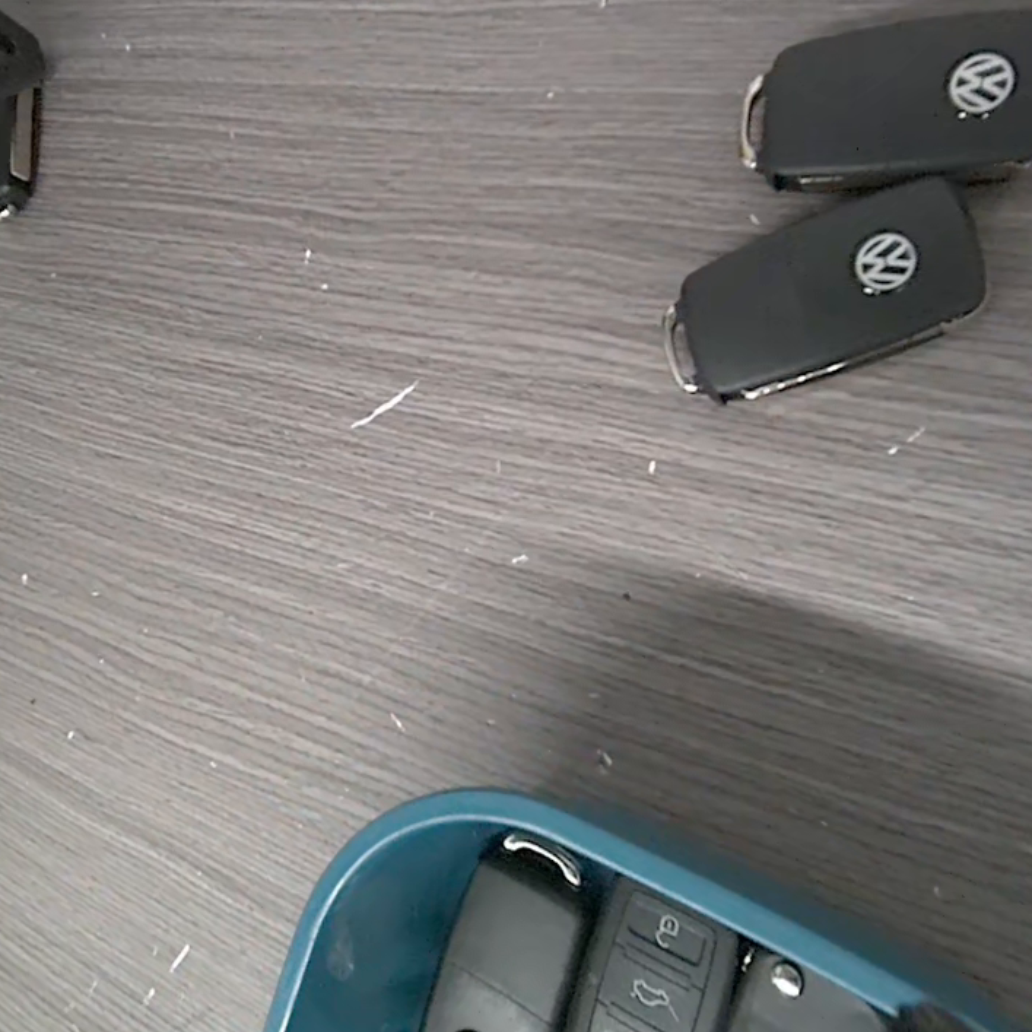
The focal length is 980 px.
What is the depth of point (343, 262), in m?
0.311
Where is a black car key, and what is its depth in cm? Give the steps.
Position in the image: (861, 280)
Edges: (797, 223), (847, 365)
Size in the image = √((847 − 797)² + (365 − 223)²) = 151 px
Actual size ≈ 3.3 cm
Depth = focal length × actual size / size in the image = 980 × 3.3 / 151 = 21.4 cm
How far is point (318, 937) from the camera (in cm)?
20.7
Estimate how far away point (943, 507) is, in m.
0.222
